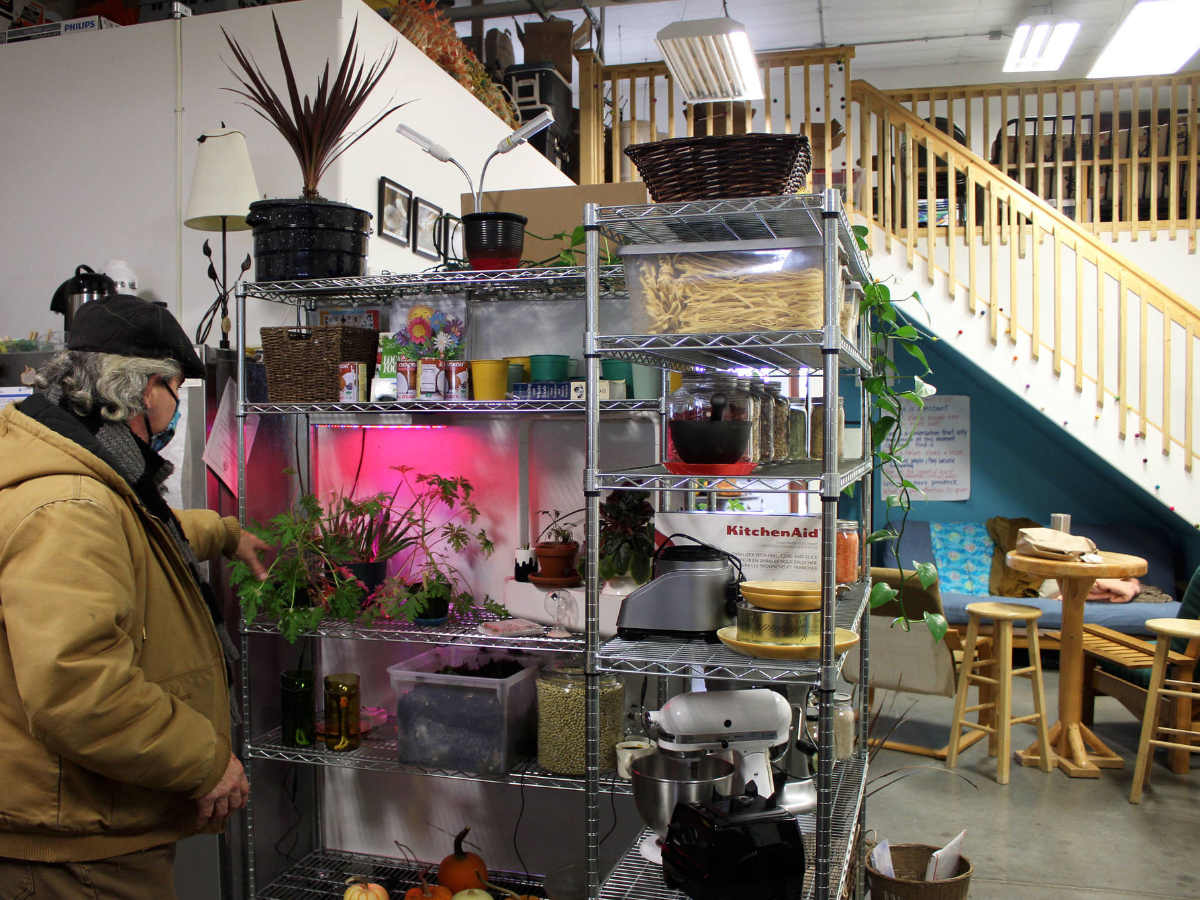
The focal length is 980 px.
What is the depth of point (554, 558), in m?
2.668
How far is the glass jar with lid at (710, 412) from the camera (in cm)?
207.2
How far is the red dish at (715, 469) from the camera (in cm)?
205.3
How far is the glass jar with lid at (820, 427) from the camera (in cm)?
277.0
